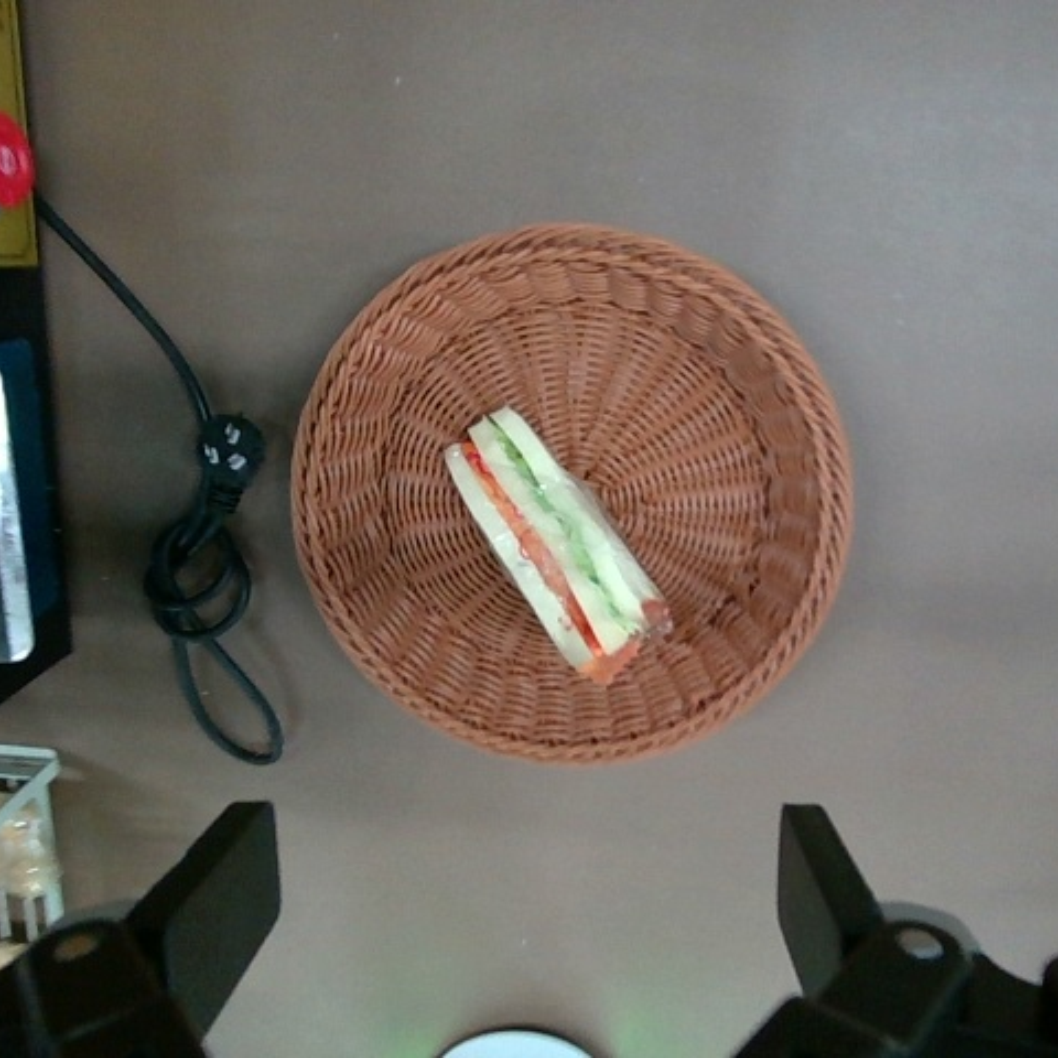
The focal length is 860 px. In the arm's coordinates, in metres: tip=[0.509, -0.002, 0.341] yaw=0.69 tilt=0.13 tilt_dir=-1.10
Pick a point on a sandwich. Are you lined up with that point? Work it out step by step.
Sandwich: at (552, 543)
Where the gripper would land: (587, 478)
Gap right in the picture ≈ -0.016 m
Gap up in the picture ≈ -0.022 m
Picture right, in the arm's axes = (cos(yaw), sin(yaw)) = (cos(0.69), sin(0.69)) = (0.771, 0.637)
Picture up, in the arm's axes = (-sin(yaw), cos(yaw)) = (-0.637, 0.771)
Move = gap right × picture right + gap up × picture up = -0.016 × (0.771, 0.637) + (-0.022) × (-0.637, 0.771) = (0.002, -0.027) m
Target = tip + move = (0.509, -0.002) + (0.002, -0.027) = (0.511, -0.029) m
Distance to move = √(0.002² + (-0.027)²) = 0.027 m
Lined up (within 0.02 m)? 0.027 ≥ 0.02, so no
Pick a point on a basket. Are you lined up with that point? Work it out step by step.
Basket: at (726, 395)
Where the gripper would land: (587, 478)
Gap right in the picture ≈ 0.074 m
Gap up in the picture ≈ 0.038 m
Picture right, in the arm's axes = (cos(yaw), sin(yaw)) = (cos(0.69), sin(0.69)) = (0.771, 0.637)
Picture up, in the arm's axes = (-sin(yaw), cos(yaw)) = (-0.637, 0.771)
Move = gap right × picture right + gap up × picture up = 0.074 × (0.771, 0.637) + 0.038 × (-0.637, 0.771) = (0.033, 0.076) m
Target = tip + move = (0.509, -0.002) + (0.033, 0.076) = (0.542, 0.074) m
Distance to move = √(0.033² + 0.076²) = 0.083 m
Lined up (within 0.02 m)? 0.083 ≥ 0.02, so no
